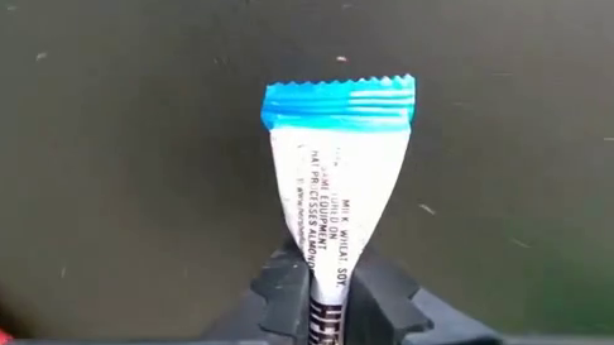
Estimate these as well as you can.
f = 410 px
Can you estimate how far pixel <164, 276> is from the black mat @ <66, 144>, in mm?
Pixel <164, 276> lies at a distance from the black mat @ <66, 144> of about 50 mm.
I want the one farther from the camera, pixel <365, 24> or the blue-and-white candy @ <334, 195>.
When pixel <365, 24> and the blue-and-white candy @ <334, 195> are compared by camera distance, the farther is pixel <365, 24>.
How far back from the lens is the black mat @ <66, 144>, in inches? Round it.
The distance from the camera to the black mat @ <66, 144> is 4 in.
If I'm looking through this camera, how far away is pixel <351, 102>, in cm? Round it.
Measured from the camera, pixel <351, 102> is 8 cm away.
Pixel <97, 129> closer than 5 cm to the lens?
No.
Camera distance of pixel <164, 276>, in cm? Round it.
Measured from the camera, pixel <164, 276> is 13 cm away.
